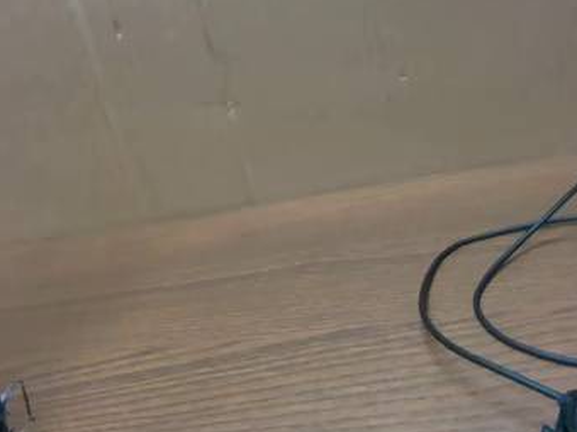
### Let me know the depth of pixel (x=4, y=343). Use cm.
50.9 cm

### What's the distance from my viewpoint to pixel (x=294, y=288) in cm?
47.5 cm

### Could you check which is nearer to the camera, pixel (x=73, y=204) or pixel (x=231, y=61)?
Pixel (x=231, y=61)

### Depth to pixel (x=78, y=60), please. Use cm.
62.1 cm

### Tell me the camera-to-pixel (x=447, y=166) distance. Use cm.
61.3 cm

